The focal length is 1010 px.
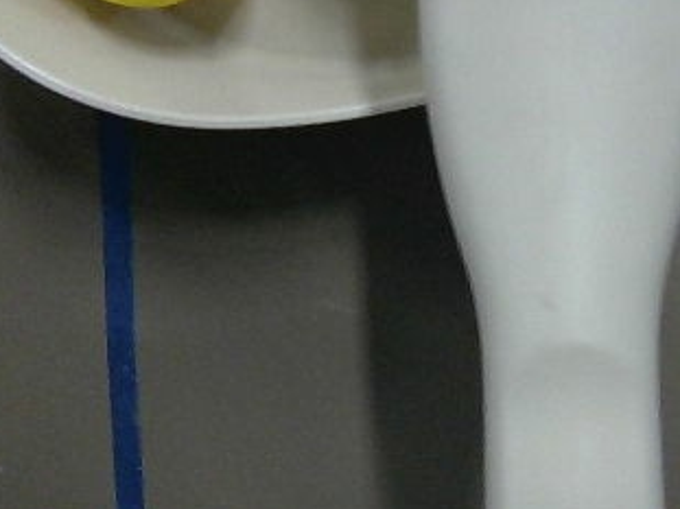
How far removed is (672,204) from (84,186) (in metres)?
0.228

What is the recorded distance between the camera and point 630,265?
0.130 m

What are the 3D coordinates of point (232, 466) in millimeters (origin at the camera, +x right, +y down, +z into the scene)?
(-33, 66, 330)

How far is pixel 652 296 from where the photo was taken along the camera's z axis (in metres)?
0.132

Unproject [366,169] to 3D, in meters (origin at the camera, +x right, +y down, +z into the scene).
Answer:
(0.008, -0.025, 0.298)

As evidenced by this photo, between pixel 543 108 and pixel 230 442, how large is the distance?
0.224m

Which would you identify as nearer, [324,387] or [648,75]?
[648,75]

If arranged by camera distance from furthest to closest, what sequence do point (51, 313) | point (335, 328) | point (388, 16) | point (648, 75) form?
point (51, 313)
point (335, 328)
point (388, 16)
point (648, 75)

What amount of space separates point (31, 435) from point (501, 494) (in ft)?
0.802

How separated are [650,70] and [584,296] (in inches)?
1.20

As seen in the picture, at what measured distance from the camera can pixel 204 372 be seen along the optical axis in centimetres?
32.6

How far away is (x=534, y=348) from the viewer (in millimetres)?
132

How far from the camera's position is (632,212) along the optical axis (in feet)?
0.421

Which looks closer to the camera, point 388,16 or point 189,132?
point 388,16

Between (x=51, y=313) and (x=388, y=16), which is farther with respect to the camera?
(x=51, y=313)

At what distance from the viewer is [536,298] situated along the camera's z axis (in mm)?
131

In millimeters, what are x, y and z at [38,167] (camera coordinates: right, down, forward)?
(-92, -27, 326)

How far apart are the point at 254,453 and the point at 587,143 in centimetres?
22.2

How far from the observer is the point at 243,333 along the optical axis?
12.57 inches

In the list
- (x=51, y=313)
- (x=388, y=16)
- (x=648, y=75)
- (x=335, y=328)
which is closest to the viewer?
(x=648, y=75)

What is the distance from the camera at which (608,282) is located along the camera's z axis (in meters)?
0.129

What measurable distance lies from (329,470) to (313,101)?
4.61 inches

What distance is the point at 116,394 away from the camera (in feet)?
1.102
